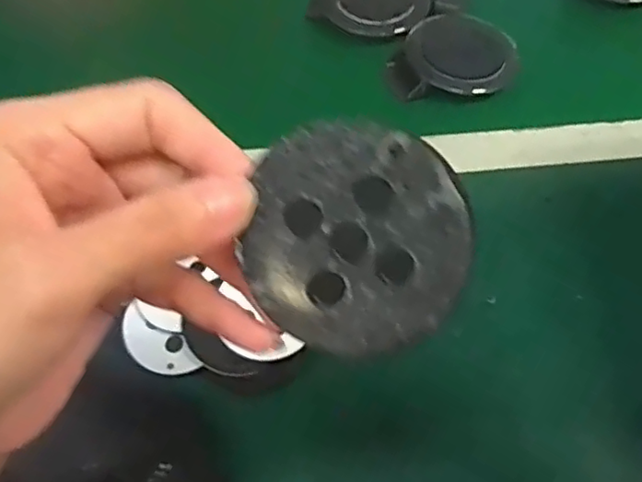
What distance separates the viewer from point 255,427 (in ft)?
1.092

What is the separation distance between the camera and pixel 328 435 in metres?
0.336

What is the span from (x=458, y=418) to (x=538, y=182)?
0.182 m

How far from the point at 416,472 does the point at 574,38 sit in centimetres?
71.0

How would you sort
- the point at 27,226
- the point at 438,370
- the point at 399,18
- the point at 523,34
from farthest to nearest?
the point at 523,34 → the point at 399,18 → the point at 438,370 → the point at 27,226

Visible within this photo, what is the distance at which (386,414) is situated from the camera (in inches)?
13.31

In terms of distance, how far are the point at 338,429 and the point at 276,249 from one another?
20.3cm

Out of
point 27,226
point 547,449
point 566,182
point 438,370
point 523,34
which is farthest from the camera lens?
point 523,34

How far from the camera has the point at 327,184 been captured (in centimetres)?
15.8

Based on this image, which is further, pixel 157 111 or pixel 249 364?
pixel 249 364

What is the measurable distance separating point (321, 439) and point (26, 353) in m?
0.223

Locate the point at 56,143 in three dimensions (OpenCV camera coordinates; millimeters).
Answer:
(-64, -23, 160)

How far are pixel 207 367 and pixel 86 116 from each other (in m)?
0.210

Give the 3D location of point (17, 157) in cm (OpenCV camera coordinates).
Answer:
(-7.1, -1.9, 15.5)

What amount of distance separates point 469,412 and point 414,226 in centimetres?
20.8

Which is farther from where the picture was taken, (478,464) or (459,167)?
(459,167)

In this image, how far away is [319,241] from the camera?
6.36 inches

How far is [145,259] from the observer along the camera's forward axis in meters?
0.148

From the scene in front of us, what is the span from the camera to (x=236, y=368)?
343 mm

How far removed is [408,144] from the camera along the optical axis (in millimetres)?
153

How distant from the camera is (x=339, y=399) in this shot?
34.1cm

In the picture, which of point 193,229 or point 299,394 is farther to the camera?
point 299,394

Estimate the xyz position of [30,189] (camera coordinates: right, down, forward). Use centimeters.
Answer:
(-6.7, -1.1, 15.4)
